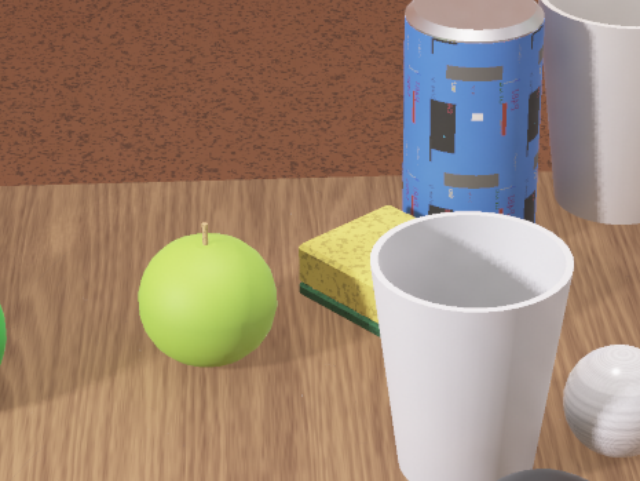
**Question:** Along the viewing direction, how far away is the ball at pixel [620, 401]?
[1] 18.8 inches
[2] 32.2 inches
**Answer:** 2

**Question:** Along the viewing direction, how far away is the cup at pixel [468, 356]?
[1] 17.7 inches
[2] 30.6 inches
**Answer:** 2

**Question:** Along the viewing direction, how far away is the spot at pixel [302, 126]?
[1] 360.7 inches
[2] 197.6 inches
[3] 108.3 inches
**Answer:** 3

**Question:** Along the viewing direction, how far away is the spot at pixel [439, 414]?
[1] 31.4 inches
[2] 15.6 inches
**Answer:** 1

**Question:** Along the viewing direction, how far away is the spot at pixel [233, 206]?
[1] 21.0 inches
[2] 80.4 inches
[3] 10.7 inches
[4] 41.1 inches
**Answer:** 4

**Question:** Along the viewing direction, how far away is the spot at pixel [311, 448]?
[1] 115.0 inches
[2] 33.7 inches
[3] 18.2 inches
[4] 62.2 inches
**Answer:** 2

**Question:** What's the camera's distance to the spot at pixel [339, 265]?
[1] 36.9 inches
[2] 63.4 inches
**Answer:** 1

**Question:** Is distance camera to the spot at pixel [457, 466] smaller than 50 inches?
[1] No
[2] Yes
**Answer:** 2

